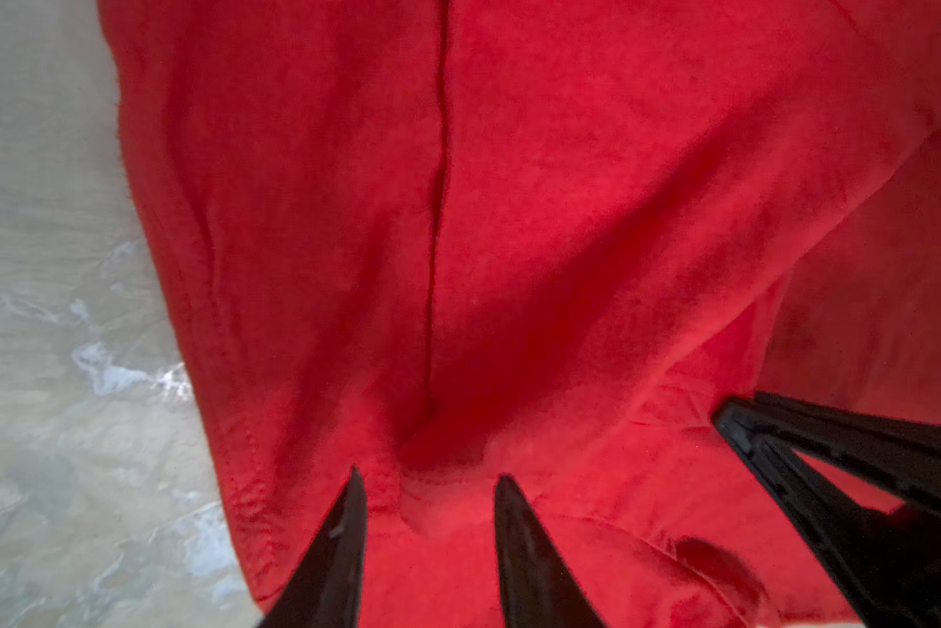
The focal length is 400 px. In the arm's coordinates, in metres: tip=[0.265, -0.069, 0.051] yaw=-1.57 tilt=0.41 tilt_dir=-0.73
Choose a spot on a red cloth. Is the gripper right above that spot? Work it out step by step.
Red cloth: at (496, 162)
Spot straight below the gripper: (396, 420)
Error right in the picture: about 0.030 m
Error up in the picture: about 0.074 m
Picture right, in the arm's axes = (cos(yaw), sin(yaw)) = (cos(-1.57), sin(-1.57)) = (0.001, -1.000)
Picture up, in the arm's axes = (-sin(yaw), cos(yaw)) = (1.000, 0.001)
Move = error right * picture right + error up * picture up = 0.030 * (0.001, -1.000) + 0.074 * (1.000, 0.001) = (0.074, -0.030) m
New position = tip + move = (0.265, -0.069) + (0.074, -0.030) = (0.339, -0.099) m
Length of the move = sqrt(0.074^2 + (-0.030)^2) = 0.080 m
Lined up (within 0.02 m)? 0.080 >= 0.02, so no
